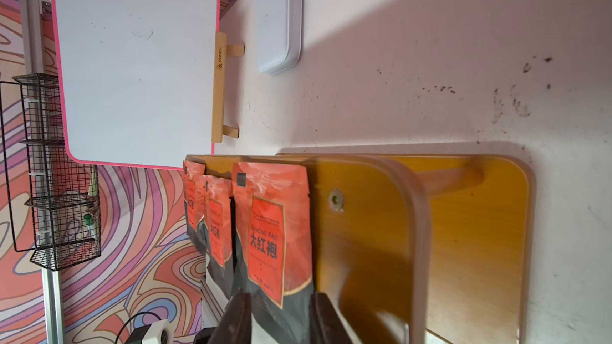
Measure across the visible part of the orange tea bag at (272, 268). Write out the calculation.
Physical size ~ 8.8 cm
Edge pixels: (272, 163), (273, 337)
Size in pixels = sqrt((273 - 272)**2 + (337 - 163)**2) = 174 px
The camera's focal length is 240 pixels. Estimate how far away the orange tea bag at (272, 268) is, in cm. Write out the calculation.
Depth = focal length * physical size / size in pixels = 240 * 8.8 / 174 = 12.1 cm
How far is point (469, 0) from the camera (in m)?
0.175
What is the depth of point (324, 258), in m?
0.103
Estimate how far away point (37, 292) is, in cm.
59.1
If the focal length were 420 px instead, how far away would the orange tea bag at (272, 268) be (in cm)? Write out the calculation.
Depth = focal length * physical size / size in pixels = 420 * 8.8 / 174 = 21.2 cm
